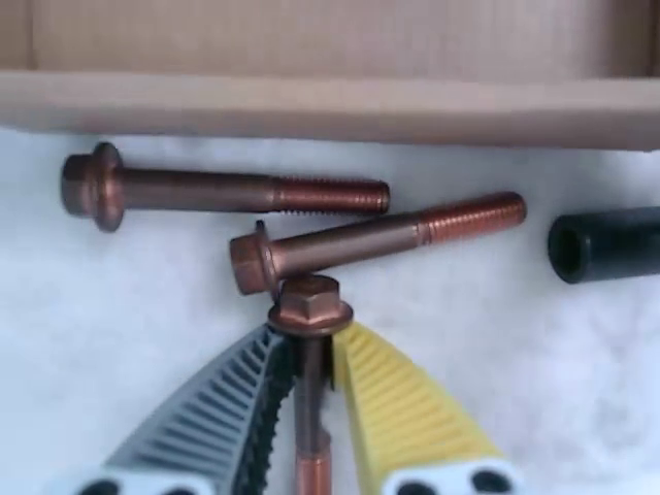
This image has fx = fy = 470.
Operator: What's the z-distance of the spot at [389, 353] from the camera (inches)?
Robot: 4.4 in.
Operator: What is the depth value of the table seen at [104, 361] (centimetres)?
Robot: 13.1 cm.
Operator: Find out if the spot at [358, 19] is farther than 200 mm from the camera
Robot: No.
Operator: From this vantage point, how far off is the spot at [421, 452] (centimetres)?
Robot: 8.4 cm.
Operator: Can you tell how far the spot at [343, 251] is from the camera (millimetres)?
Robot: 118 mm.
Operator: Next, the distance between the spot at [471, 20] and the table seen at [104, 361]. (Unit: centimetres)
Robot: 13.2 cm.
